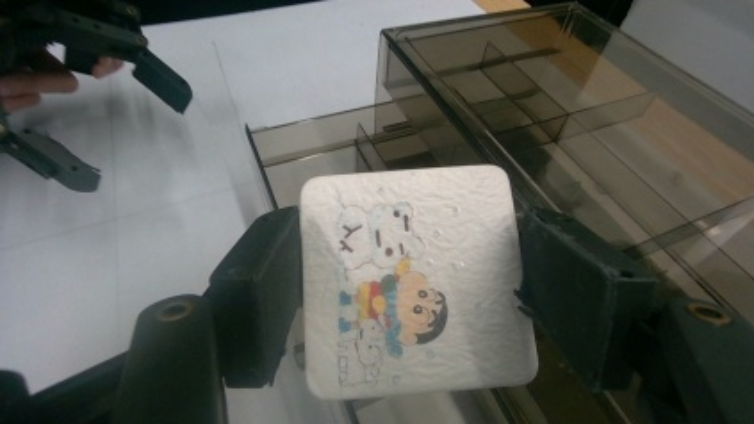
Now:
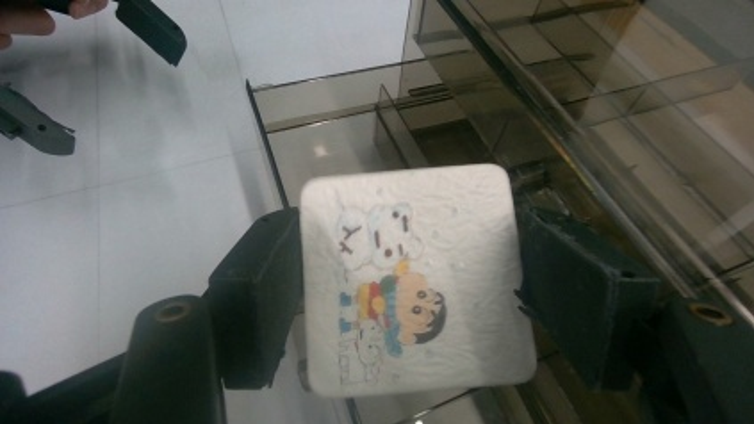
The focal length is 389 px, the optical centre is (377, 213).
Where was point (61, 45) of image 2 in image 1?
[80, 101]
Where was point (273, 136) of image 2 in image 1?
[269, 169]
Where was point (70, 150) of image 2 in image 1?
[95, 187]
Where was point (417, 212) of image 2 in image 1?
moved
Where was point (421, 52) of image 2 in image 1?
[389, 96]
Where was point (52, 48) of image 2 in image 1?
[72, 104]
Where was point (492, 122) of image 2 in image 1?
[445, 149]
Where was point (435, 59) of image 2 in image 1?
[400, 101]
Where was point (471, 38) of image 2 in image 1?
[423, 84]
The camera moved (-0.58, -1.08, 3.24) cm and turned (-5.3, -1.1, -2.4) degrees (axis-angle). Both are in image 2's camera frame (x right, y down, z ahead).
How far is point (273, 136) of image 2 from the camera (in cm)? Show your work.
In image 1: (269, 169)
Lens distortion: small
Without the rotation = (269, 169) rotated by (5.3, 1.1, 2.4) degrees = (278, 128)
Parallax in y = 128 − 136 = -8 px, too small to triangulate
Depth ≈ 19.1 cm
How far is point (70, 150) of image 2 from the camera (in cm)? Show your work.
In image 1: (95, 187)
Lens distortion: small
Without the rotation = (95, 187) rotated by (5.3, 1.1, 2.4) degrees = (105, 139)
Parallax in x = 105 − 70 = 35 px
Pixels from centre = 105 − 377 = -272 px
Depth = (focal length × move right − pixels from centre × move ahead) / parallax = (389 × (-0.58) − (-272) × 3.24) / 35 = (-225.62 − (-881.28)) / 35 = 655.66 / 35 = 18.7 cm
